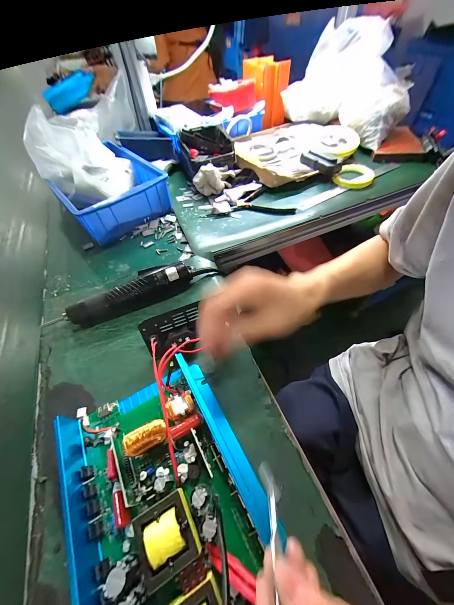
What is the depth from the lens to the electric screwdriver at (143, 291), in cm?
36.8
